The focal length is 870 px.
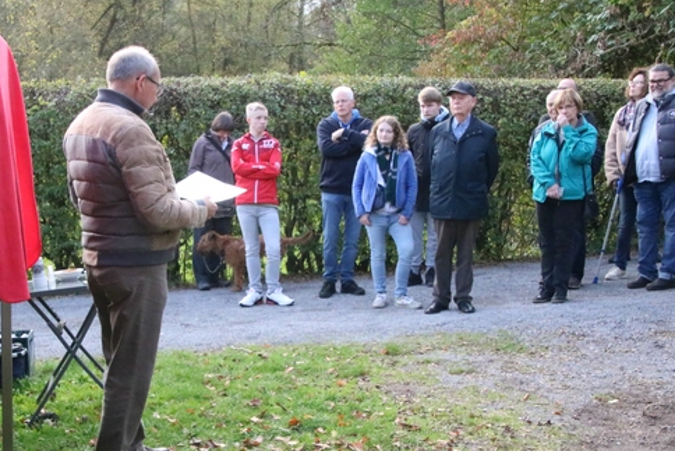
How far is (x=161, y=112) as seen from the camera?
11.1 m

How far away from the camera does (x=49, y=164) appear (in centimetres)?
1092

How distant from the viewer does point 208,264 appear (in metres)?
11.0

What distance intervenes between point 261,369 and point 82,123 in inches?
124

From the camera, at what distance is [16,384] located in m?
6.32

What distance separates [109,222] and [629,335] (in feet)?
17.4

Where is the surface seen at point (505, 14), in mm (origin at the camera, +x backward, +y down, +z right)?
(-19620, -4637, 3697)

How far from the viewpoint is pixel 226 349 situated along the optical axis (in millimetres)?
7625

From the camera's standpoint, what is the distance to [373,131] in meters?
9.45

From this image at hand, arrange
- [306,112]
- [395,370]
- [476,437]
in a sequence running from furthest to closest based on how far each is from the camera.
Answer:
[306,112]
[395,370]
[476,437]

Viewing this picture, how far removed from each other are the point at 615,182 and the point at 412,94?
2.83 meters

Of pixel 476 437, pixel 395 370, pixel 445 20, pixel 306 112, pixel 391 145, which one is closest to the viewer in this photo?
pixel 476 437

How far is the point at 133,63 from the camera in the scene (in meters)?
4.45

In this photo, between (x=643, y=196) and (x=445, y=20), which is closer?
(x=643, y=196)

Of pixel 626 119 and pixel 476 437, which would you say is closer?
pixel 476 437

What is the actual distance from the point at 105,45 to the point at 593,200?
20.7m

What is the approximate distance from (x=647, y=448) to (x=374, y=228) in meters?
4.60

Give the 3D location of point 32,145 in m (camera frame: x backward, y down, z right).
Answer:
(-10.62, -0.98, -3.74)

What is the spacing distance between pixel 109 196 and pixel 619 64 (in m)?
15.3

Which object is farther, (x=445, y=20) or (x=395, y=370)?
(x=445, y=20)

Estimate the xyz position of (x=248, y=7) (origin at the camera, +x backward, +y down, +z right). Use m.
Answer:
(-30.48, -7.53, -3.08)

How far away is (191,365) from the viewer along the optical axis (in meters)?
7.03

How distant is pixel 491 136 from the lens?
9053 millimetres
